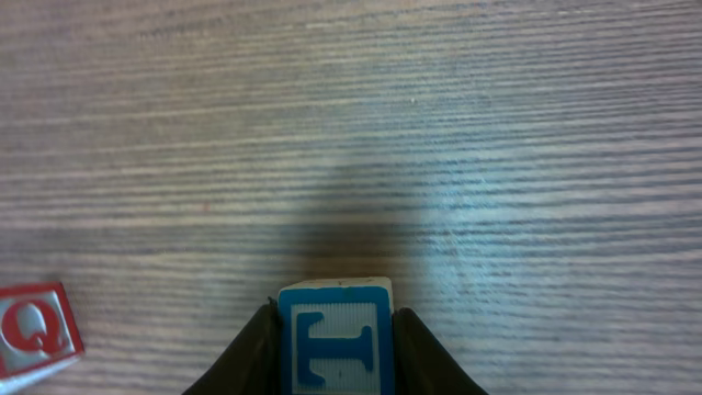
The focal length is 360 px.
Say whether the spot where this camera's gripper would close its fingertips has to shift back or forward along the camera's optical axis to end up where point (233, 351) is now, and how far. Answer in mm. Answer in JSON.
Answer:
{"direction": "back", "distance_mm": 26}

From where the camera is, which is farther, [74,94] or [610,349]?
[74,94]

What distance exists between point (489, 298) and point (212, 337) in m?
0.097

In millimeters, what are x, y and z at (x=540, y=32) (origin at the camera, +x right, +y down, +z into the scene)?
(71, -60, 130)

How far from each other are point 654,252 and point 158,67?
193 mm

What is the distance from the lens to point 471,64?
0.430 ft

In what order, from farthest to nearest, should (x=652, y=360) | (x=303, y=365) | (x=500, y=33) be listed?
(x=500, y=33)
(x=652, y=360)
(x=303, y=365)

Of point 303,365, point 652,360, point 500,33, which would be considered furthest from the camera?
point 500,33

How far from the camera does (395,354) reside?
0.083 meters

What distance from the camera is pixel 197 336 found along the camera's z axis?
12.6 centimetres

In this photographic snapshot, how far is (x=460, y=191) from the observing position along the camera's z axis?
124mm

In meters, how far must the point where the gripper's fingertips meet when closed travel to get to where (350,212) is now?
0.044

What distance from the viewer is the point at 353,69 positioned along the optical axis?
136mm

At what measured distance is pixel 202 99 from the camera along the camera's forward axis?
14.0 centimetres

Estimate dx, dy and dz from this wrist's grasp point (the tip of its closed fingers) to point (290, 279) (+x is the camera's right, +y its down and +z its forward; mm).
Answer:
(-20, -5, 31)

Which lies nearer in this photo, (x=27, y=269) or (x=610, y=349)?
(x=610, y=349)

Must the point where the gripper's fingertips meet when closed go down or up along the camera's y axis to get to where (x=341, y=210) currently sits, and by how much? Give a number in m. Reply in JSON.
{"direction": "up", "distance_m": 0.030}

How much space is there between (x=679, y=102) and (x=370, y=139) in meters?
0.107

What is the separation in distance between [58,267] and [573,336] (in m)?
0.186

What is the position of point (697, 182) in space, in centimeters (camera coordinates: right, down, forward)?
(11.6, -0.4, 11.7)

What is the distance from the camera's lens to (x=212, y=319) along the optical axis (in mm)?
127

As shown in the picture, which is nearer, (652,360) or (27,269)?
(652,360)

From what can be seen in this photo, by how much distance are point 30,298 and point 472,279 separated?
151 millimetres

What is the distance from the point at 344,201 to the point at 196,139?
6.3 centimetres

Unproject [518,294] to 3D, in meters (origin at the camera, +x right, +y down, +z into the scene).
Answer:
(0.057, 0.033, 0.117)

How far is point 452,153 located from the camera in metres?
0.127

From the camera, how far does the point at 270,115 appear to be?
0.447 feet
